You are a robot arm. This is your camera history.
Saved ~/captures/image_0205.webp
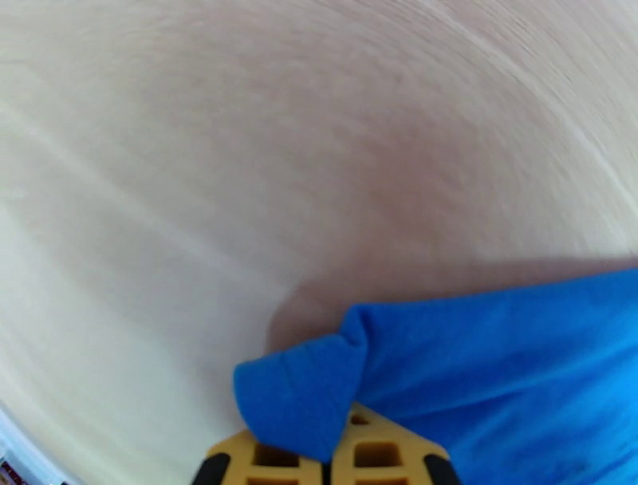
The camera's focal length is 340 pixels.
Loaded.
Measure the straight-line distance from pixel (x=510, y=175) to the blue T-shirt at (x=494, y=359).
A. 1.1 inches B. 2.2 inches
B
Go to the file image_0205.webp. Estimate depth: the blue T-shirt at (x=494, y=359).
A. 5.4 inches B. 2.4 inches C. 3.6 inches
C
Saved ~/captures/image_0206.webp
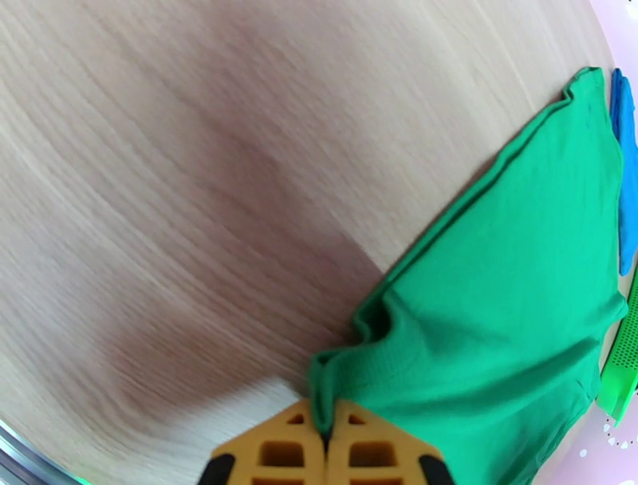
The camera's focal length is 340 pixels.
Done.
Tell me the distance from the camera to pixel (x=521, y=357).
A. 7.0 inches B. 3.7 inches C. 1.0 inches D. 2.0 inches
A
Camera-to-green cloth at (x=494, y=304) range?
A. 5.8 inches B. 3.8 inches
A
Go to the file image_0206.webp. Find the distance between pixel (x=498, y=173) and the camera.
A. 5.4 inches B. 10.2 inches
A
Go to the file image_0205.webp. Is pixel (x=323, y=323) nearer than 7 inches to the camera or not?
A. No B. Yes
B
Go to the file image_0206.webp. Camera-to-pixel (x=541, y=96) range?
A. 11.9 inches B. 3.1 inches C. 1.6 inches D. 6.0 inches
D
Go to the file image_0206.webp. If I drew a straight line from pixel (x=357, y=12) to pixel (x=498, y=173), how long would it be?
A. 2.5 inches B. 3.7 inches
B
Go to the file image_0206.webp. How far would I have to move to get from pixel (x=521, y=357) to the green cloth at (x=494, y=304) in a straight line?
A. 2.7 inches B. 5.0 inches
A
